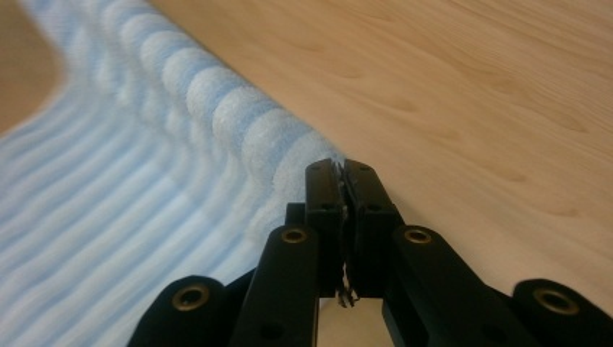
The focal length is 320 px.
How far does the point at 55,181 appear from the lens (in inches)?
9.03

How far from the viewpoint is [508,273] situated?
18.1 cm

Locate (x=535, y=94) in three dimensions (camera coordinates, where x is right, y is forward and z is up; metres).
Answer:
(0.166, 0.225, 0.057)

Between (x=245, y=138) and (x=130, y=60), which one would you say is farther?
(x=130, y=60)

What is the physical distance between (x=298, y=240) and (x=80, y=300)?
0.196 metres

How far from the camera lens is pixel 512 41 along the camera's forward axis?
24.6cm

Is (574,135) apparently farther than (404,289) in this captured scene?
Yes

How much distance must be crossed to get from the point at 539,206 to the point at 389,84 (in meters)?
0.128

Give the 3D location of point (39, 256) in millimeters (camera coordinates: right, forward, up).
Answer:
(-177, 208, -56)

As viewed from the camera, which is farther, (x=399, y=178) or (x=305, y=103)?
(x=305, y=103)

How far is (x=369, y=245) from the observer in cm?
8.0

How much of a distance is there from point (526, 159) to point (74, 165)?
0.321m

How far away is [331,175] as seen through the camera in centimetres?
10.2

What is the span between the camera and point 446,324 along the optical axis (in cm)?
5.0

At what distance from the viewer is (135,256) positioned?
0.663 feet

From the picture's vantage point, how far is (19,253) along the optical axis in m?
0.210

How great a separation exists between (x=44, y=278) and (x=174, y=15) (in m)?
0.238

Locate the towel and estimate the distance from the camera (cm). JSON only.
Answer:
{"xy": [217, 109], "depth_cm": 18.8}
